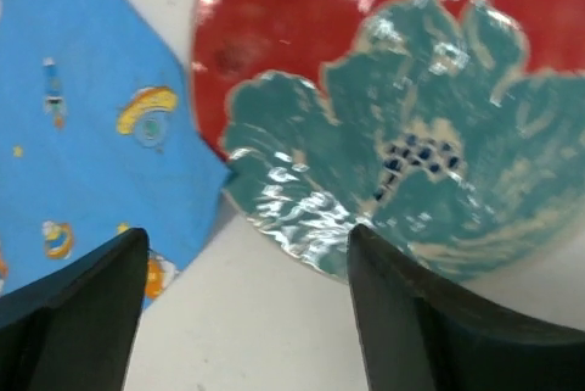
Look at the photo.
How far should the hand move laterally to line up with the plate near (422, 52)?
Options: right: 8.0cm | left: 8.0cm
right: 8.0cm
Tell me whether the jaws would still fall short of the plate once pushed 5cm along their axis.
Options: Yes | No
Yes
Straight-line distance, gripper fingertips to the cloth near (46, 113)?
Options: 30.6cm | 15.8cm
30.6cm
